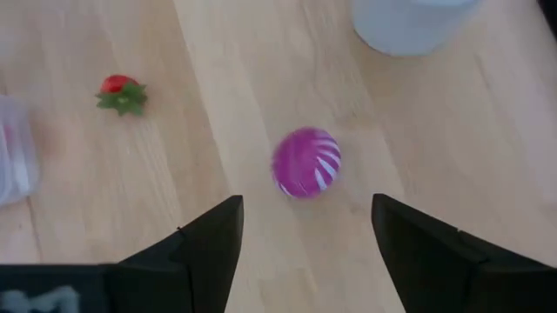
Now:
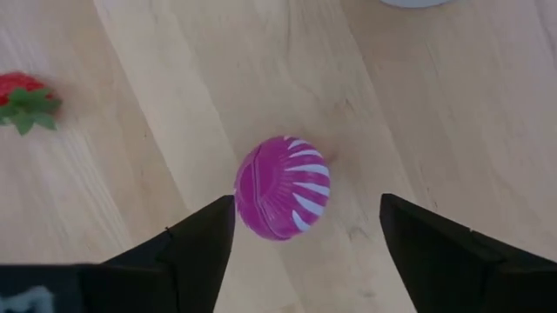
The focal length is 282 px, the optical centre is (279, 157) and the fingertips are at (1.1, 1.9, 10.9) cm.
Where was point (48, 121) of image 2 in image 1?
[138, 109]
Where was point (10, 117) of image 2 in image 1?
[115, 102]
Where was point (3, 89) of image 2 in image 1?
[119, 82]
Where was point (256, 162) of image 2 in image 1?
[292, 140]
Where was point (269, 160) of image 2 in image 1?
[302, 139]
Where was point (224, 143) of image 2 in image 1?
[264, 135]
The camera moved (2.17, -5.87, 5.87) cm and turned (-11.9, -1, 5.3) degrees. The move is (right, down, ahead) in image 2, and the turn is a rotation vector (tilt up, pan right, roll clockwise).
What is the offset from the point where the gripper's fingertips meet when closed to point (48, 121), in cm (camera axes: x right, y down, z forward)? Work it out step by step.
Same point in image 1: (138, 109)
Lens distortion: small
Corrected for the turn = (138, 109) rotated by (11.9, 1, -5.3) degrees = (130, 60)
Shift in x = 130 - 48 = 82 px
Pixels from centre = 130 - 279 = -149 px
Depth = (focal length * move right - pixels from centre * move ahead) / shift = (282 * 2.17 - (-149) * 5.87) / 82 = (611.94 - (-874.63)) / 82 = 1486.57 / 82 = 18.1 cm
Right of the camera ~ -15.0 cm
Down from the camera ~ -2.4 cm
From the fingertips = (right, down, depth) - fingertips = (-15.0, -2.4, 18.1) - (1.1, 1.9, 10.9) = (-16.1, -4.3, 7.2) cm
Between the fingers? no
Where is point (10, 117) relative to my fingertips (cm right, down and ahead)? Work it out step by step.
Same point in image 1: (115, 102)
Lens distortion: small
Corrected for the turn = (115, 102) rotated by (11.9, 1, -5.3) degrees = (105, 55)
Shift in x = 105 - 10 = 95 px
Pixels from centre = 105 - 279 = -174 px
Depth = (focal length * move right - pixels from centre * move ahead) / shift = (282 * 2.17 - (-174) * 5.87) / 95 = (611.94 - (-1021.38)) / 95 = 1633.32 / 95 = 17.2 cm
Right of the camera ~ -16.6 cm
Down from the camera ~ -2.5 cm
From the fingertips = (right, down, depth) - fingertips = (-16.6, -2.5, 17.2) - (1.1, 1.9, 10.9) = (-17.7, -4.4, 6.3) cm
Between the fingers? no
